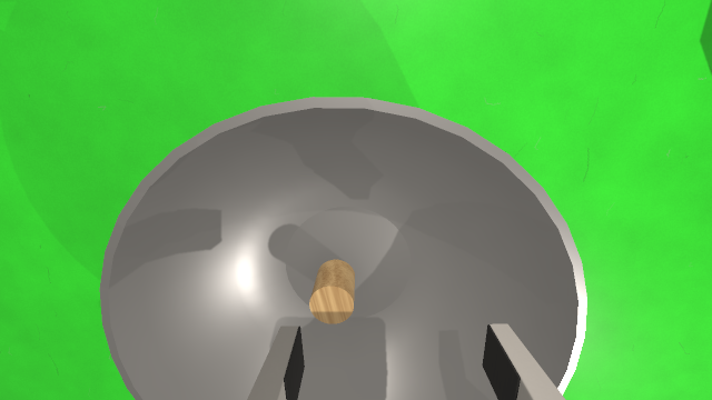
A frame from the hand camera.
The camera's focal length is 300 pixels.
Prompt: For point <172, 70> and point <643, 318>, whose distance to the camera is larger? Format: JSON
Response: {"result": "point <643, 318>"}

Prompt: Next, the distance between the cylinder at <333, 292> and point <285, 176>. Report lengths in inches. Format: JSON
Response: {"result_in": 2.3}

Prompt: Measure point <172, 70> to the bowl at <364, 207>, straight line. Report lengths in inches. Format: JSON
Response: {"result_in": 4.5}

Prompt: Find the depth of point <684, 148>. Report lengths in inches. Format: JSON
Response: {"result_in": 5.8}

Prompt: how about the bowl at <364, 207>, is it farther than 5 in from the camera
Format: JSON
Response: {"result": true}

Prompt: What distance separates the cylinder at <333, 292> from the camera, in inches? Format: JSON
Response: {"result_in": 5.5}

